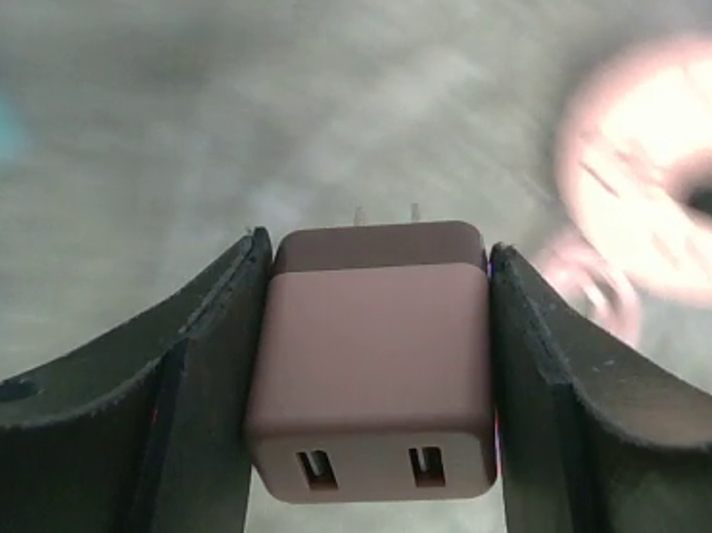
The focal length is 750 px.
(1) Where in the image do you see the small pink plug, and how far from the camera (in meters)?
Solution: 375,357, 0.116 m
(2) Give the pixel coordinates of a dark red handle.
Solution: not visible
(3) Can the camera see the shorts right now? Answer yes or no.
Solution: no
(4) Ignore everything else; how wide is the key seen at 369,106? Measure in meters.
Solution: not in view
